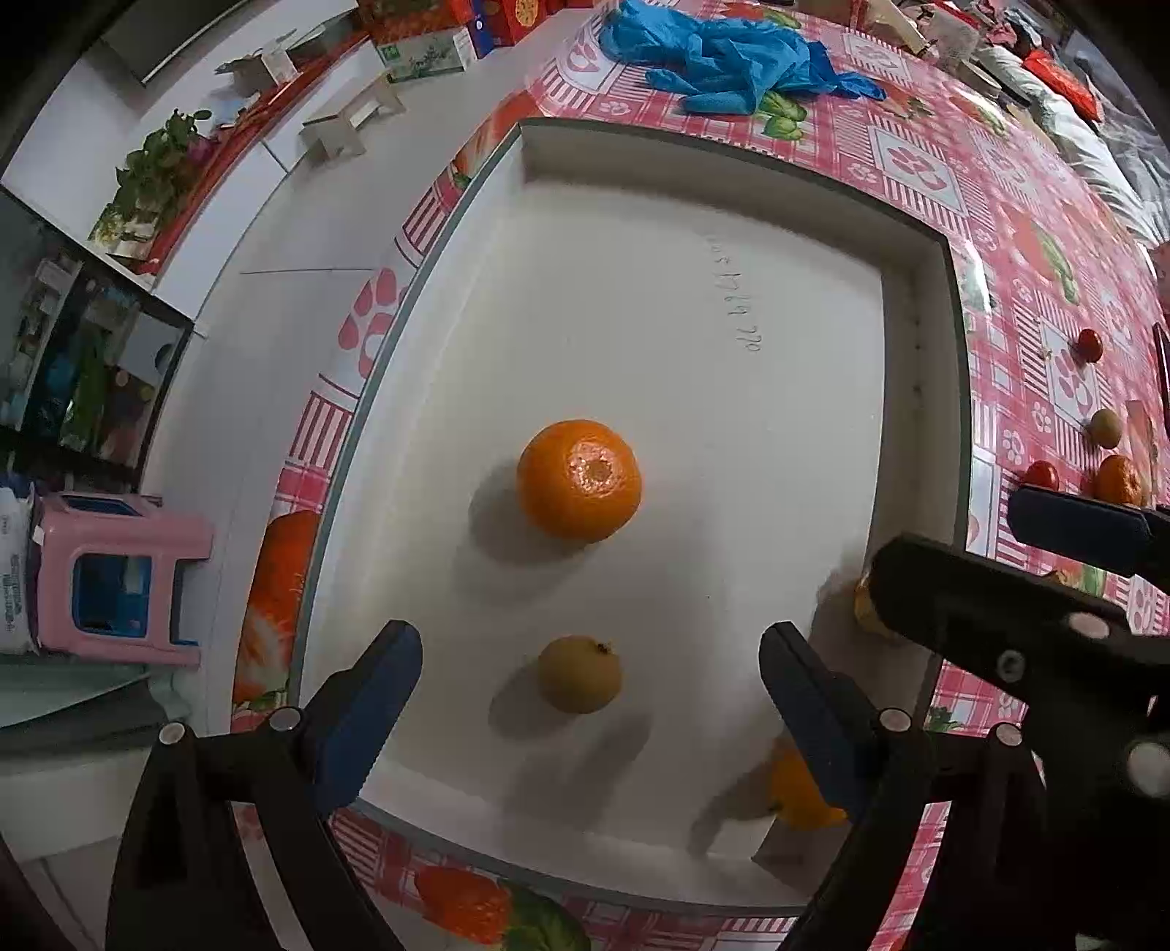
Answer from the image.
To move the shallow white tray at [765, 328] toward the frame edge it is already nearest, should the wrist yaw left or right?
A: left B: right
A: left
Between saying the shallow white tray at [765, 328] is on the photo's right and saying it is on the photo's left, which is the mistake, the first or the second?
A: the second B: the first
A: the second
